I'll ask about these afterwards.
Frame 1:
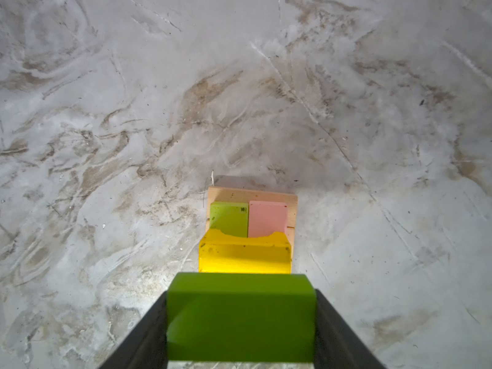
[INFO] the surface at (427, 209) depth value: 18.1 cm.
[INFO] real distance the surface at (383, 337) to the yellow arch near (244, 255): 16.2 cm.
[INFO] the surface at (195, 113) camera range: 18.3 cm.
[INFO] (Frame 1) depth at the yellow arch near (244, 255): 12.8 cm.
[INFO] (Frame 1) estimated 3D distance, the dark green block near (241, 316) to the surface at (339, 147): 15.1 cm.
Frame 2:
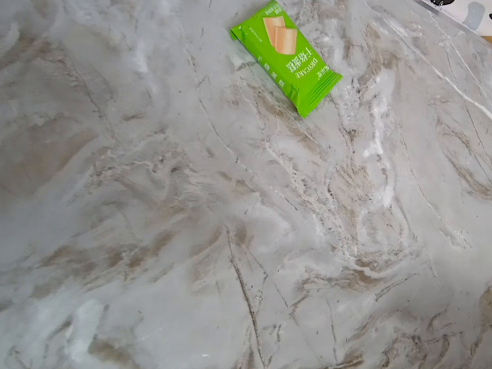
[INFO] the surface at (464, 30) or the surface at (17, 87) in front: The surface at (17, 87).
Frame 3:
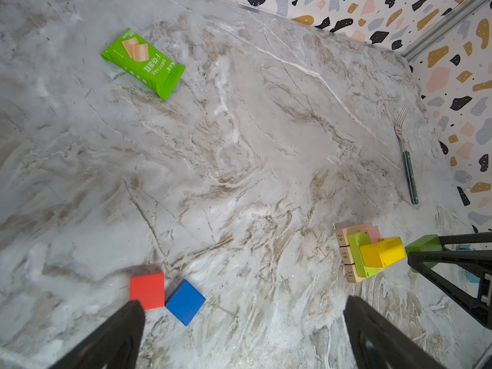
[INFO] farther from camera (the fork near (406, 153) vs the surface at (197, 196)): The fork near (406, 153).
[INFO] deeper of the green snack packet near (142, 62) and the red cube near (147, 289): The green snack packet.
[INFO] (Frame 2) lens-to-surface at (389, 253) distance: 29.4 cm.
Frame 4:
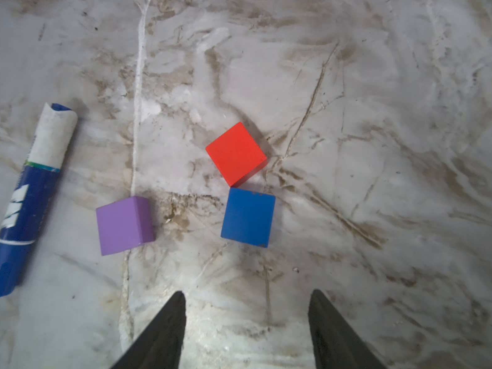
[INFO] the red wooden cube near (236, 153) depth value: 13.5 cm.
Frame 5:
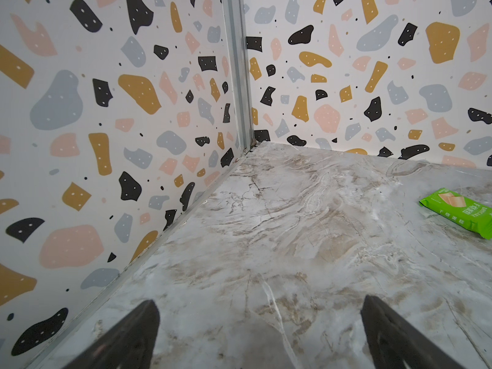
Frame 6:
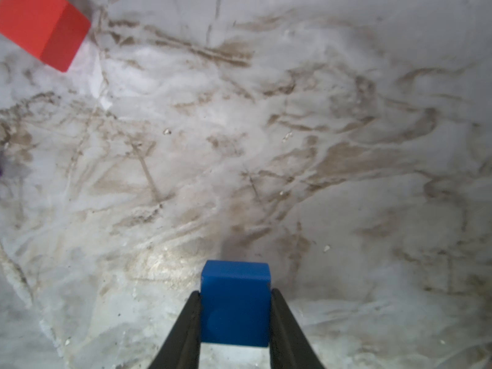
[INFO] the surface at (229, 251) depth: 11.2 cm.
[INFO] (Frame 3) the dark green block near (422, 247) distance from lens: 24.8 cm.
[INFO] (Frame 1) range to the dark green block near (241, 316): 8.0 cm.
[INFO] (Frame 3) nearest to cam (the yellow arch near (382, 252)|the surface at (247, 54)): The yellow arch near (382, 252).
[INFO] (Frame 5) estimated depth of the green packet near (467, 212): 24.9 cm.
